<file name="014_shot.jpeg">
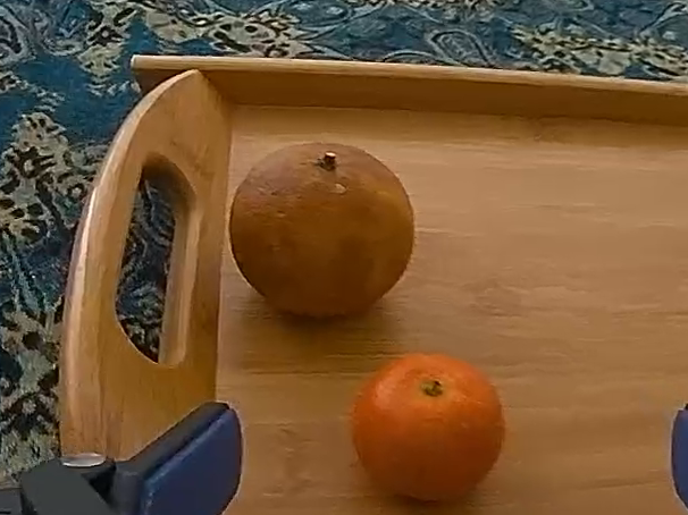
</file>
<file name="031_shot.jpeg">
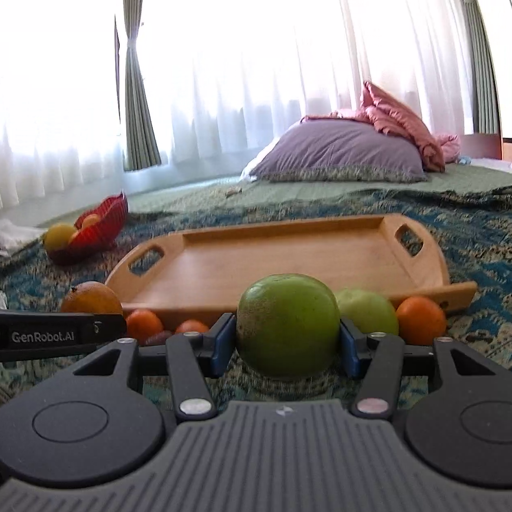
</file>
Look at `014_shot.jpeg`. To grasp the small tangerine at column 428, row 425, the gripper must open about 35 mm.
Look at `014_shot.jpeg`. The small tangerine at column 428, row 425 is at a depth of 182 mm.
